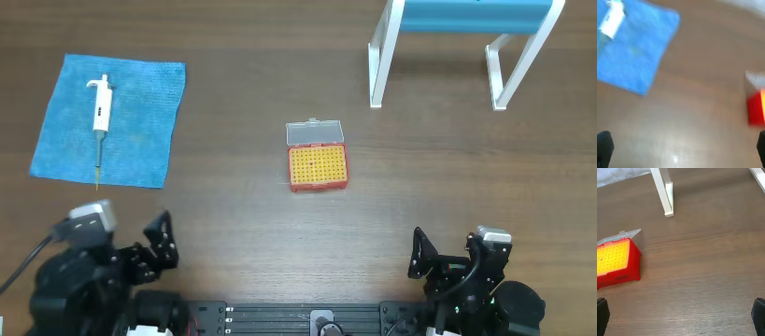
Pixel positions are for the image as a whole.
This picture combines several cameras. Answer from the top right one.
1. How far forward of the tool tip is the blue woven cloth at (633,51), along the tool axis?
Approximately 12.8 inches
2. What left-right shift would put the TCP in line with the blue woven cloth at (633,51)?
Left 5.9 inches
